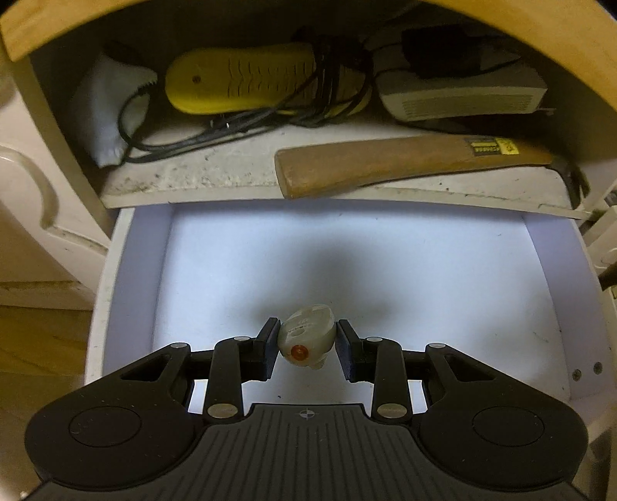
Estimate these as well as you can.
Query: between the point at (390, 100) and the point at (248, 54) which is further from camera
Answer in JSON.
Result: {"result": "point at (390, 100)"}
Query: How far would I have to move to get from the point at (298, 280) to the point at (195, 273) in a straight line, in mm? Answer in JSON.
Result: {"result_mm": 84}
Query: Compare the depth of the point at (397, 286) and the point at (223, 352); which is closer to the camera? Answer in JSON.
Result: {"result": "point at (223, 352)"}
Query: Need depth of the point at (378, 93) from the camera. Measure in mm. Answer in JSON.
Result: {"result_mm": 181}
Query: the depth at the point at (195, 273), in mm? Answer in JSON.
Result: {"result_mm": 220}
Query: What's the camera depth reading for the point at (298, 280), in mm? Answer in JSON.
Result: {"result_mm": 225}
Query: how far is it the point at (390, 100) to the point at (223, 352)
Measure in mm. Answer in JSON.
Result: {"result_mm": 195}
